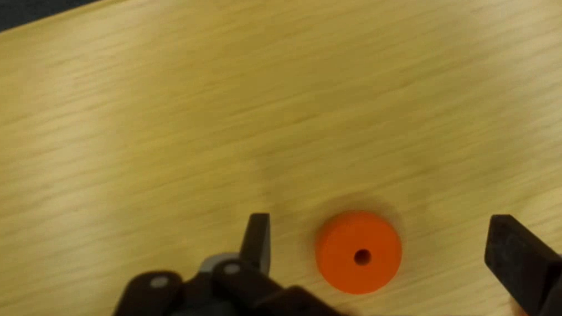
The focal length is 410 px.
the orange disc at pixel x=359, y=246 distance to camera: 17.3 centimetres
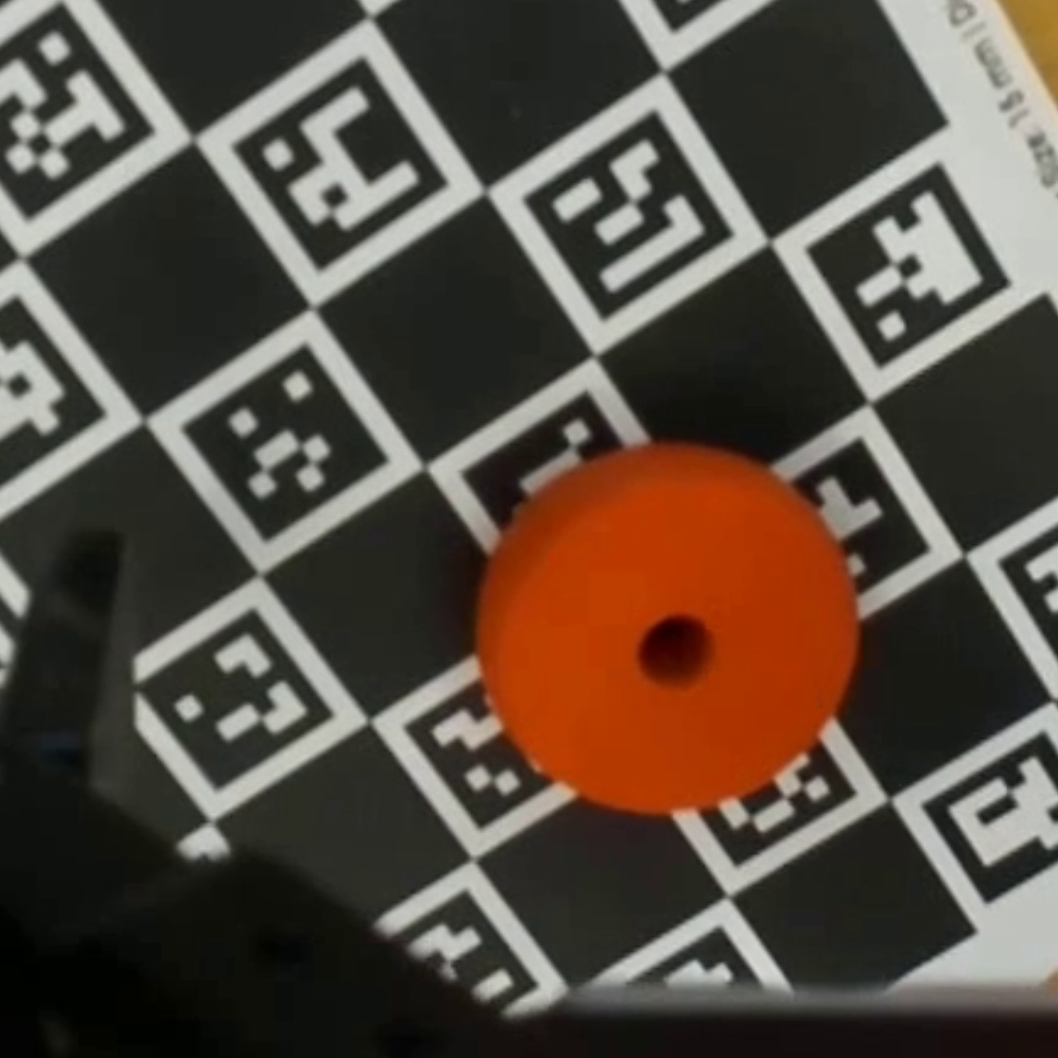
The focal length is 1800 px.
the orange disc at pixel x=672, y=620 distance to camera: 18.0 centimetres
